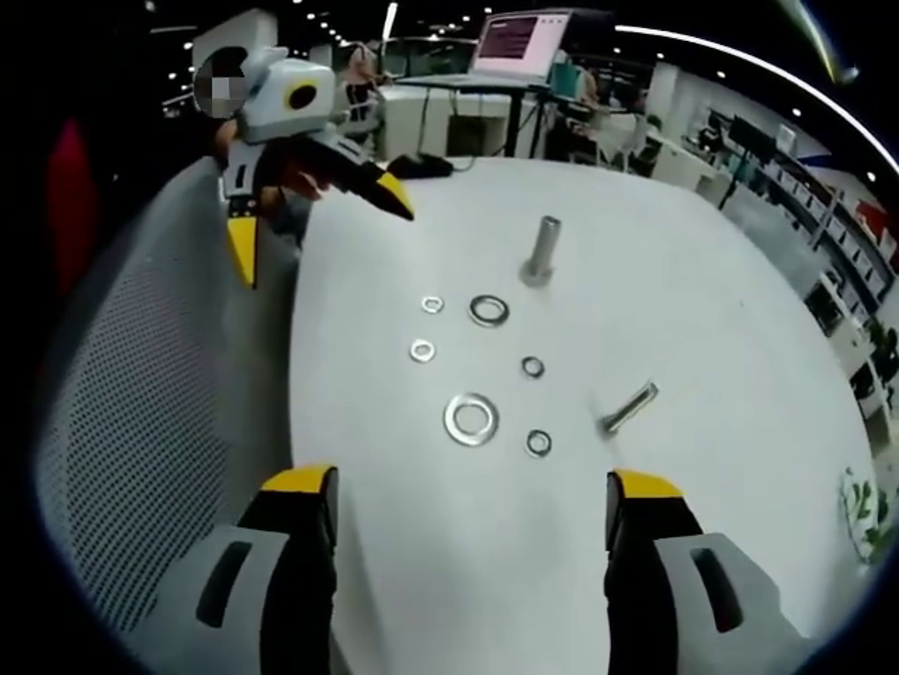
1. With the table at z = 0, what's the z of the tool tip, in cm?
4.5
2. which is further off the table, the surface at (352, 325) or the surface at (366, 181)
surface at (366, 181)
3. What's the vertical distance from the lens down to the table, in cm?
18.1
